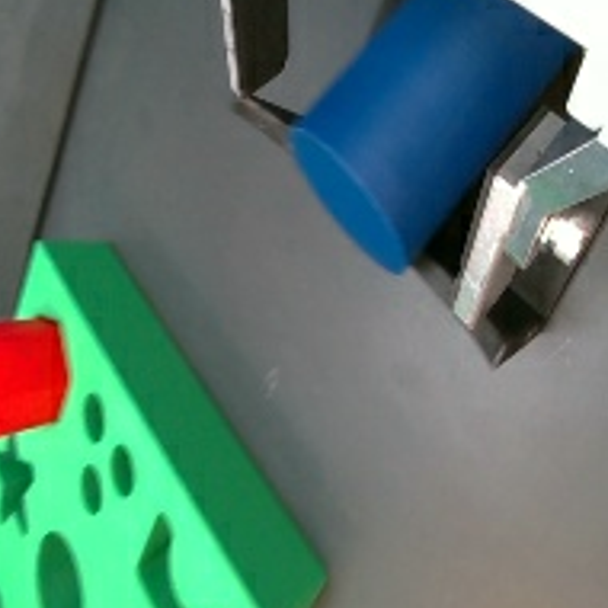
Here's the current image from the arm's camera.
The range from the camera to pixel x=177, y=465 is 26.0 cm.
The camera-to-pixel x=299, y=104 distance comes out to 26.3 cm.
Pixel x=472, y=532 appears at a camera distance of 22.1 cm.
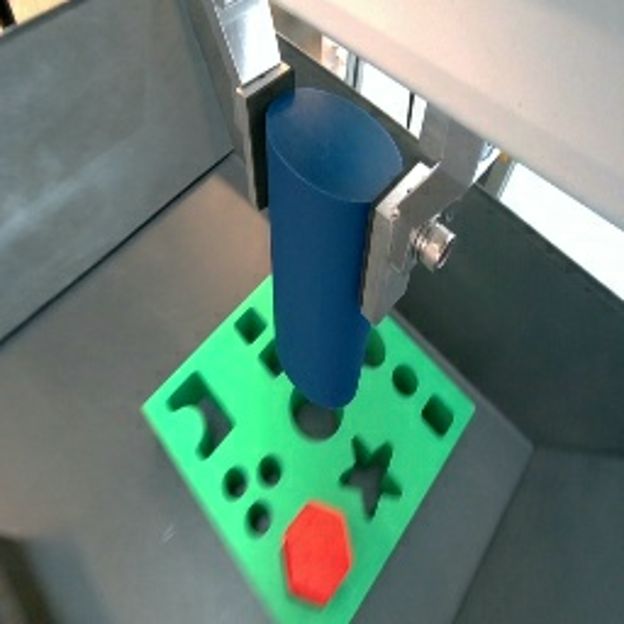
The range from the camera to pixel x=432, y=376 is 38.3 cm.
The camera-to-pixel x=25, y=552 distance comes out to 35.4 cm.
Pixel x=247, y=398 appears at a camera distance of 36.9 cm.
